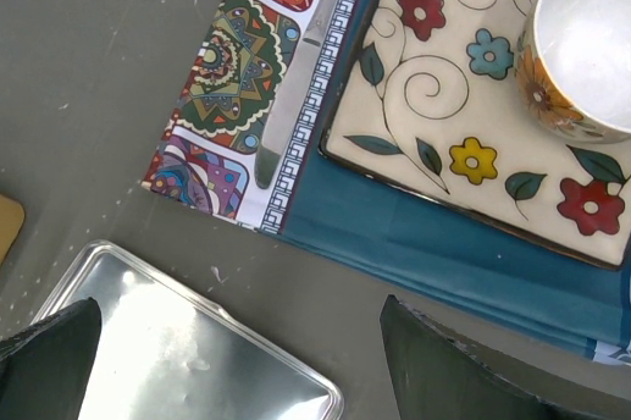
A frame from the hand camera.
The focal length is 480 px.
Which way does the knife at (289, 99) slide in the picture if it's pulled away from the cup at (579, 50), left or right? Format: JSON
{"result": "left"}
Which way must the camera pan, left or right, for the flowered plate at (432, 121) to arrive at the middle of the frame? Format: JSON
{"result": "right"}
